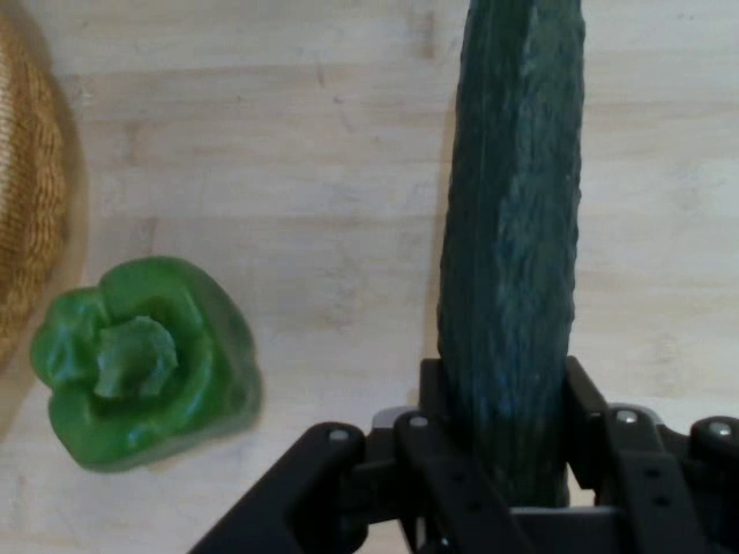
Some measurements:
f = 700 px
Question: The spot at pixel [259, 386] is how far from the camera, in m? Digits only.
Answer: 0.303

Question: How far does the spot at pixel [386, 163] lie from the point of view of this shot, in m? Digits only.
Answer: 0.308

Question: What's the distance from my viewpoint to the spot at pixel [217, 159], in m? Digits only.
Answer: 0.326

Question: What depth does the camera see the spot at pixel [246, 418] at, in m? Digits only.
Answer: 0.302

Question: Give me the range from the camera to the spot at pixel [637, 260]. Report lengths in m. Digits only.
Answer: 0.280

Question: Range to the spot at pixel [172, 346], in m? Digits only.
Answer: 0.242

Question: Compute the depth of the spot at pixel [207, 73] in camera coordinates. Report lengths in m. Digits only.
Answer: 0.334

